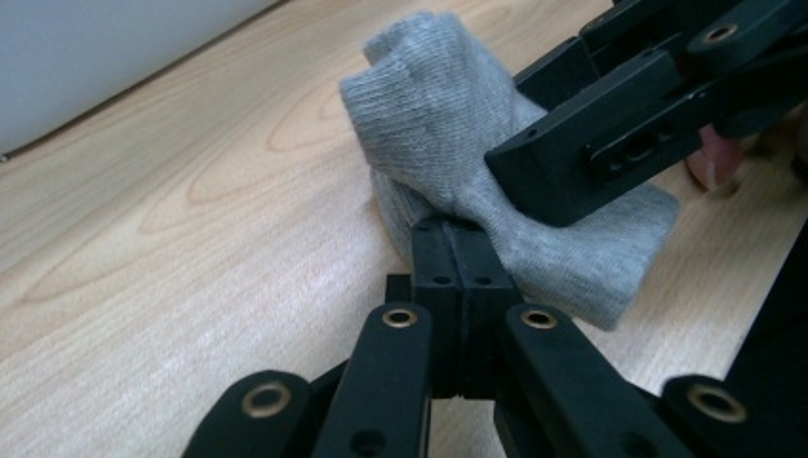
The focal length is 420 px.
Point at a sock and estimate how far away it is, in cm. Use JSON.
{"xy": [429, 123], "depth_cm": 8.5}
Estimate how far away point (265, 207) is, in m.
0.12
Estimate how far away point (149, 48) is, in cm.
14.1
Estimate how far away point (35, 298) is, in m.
0.11
